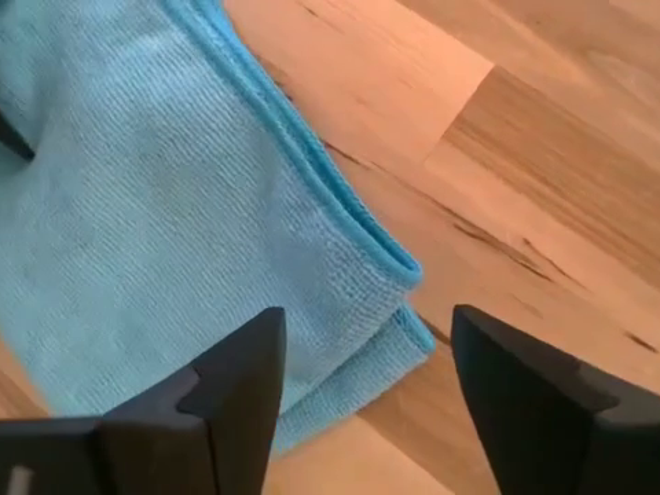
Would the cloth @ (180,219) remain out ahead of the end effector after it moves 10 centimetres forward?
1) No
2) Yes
1
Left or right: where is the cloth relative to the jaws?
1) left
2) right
1
